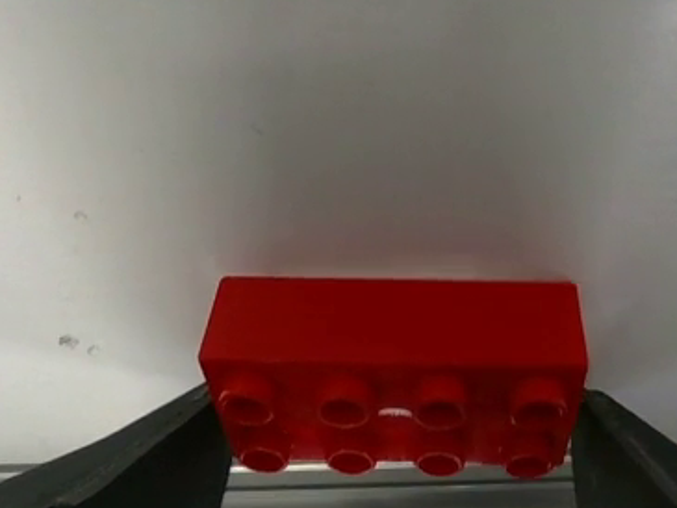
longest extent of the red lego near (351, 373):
64mm
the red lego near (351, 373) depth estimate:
122mm
